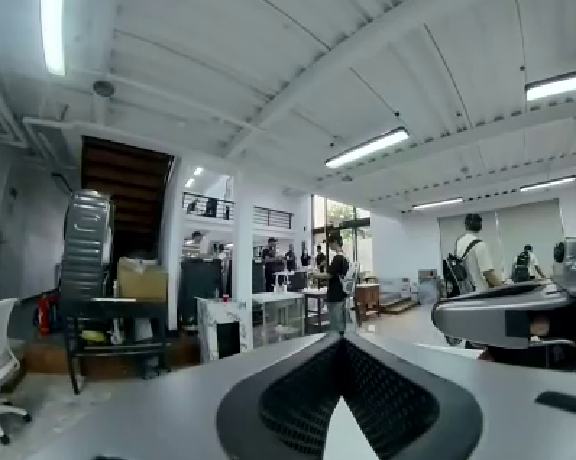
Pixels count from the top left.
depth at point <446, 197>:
3948 millimetres
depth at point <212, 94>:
2117 millimetres
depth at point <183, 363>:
2423 millimetres
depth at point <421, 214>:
4608 millimetres
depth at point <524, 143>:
2011 millimetres
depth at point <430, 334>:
2947 millimetres
